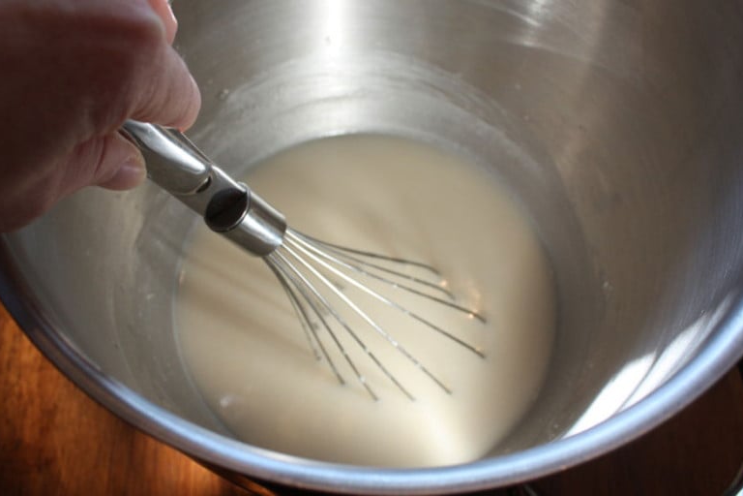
The z-distance from the camera to the metal whisk at <304, 261> is 351 mm.
The distance from the camera to the whisk handle at <208, 189> comes out to 279 mm.
